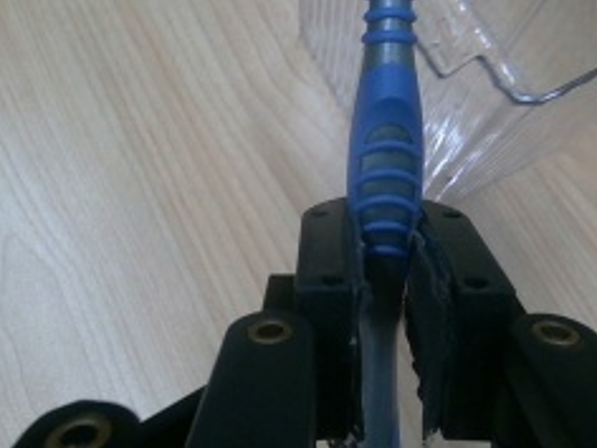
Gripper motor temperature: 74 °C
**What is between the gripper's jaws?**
A blue and grey ribbed handle is between the black gripper jaws.

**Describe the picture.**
A black gripper holds a blue and grey ribbed handle over a light wood-grain surface, with a clear plastic object behind it.

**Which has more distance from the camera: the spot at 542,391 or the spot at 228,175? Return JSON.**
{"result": "spot at 228,175"}

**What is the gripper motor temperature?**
The gripper motor temperature is 74 °C.

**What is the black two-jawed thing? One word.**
Gripper

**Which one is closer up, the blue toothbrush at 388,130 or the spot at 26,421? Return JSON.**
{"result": "blue toothbrush at 388,130"}

